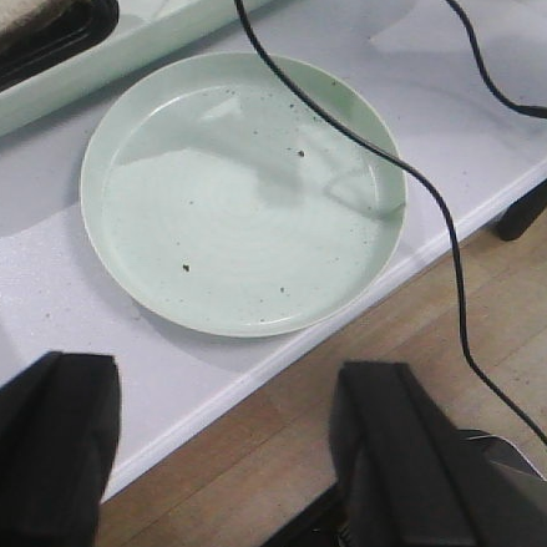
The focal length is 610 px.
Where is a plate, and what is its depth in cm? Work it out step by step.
Position in the image: (237, 217)
Edge pixels: (111, 110), (351, 302)
Size in the image = sqrt((351 - 111)**2 + (302 - 110)**2) = 307 px
Physical size ~ 18.0 cm
Distance from the camera = focal length * physical size / size in the image = 610 * 18.0 / 307 = 35.8 cm
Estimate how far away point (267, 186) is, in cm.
36.6
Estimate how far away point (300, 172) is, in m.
0.370
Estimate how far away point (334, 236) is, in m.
0.353
